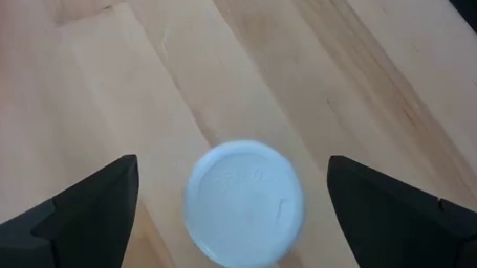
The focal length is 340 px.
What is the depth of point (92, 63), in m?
0.190
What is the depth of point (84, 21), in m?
0.196
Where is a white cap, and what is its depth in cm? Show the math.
Location: (244, 196)
Opposite edges: (186, 204), (303, 204)
Size in the image = 303 - 186 = 117 px
Real size ~ 3.8 cm
Distance = focal length * real size / size in the image = 340 * 3.8 / 117 = 11.0 cm
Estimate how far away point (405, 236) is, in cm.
7.2
